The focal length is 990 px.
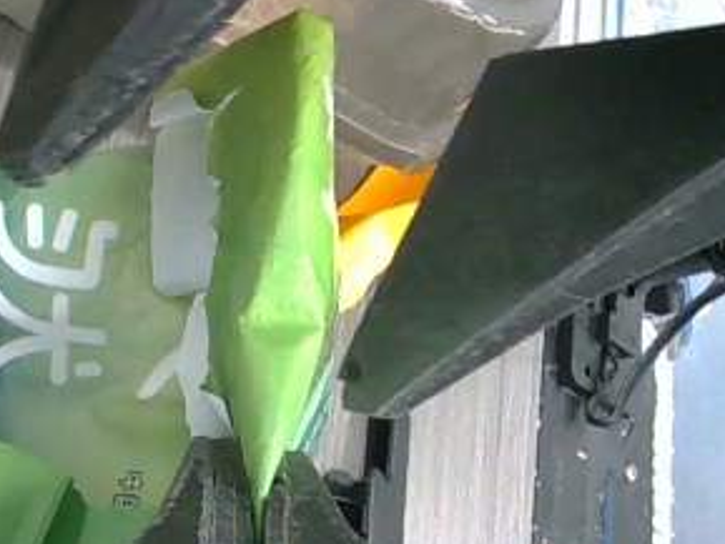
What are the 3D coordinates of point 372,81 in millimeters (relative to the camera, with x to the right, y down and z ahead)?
(3, -63, 335)

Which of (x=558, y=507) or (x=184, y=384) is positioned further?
(x=558, y=507)

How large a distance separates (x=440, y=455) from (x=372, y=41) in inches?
7.84

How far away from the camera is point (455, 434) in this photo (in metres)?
0.453

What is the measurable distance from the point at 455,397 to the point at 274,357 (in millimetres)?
339

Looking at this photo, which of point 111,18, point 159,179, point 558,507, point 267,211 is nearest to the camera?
point 111,18

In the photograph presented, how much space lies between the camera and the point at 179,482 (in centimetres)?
11.9

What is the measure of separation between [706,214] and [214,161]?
0.075m

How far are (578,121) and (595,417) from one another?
1.259 ft

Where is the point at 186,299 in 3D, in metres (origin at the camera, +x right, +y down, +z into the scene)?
(-0.027, 0.004, 0.152)

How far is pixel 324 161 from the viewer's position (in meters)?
0.140

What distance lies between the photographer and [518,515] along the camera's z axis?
1.553 feet

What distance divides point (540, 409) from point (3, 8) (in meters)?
0.322

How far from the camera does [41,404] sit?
0.152 metres

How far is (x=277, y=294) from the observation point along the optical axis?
13.0 centimetres

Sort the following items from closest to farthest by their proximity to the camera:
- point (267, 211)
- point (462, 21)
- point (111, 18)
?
point (111, 18)
point (267, 211)
point (462, 21)

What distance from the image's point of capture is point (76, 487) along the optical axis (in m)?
0.147

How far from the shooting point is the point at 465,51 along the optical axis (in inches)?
13.15

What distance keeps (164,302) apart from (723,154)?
8.6 cm

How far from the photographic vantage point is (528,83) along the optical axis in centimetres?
18.5

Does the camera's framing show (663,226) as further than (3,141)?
Yes

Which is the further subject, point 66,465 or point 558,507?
point 558,507

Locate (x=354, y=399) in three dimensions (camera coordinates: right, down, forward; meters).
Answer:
(-0.002, 0.022, 0.170)
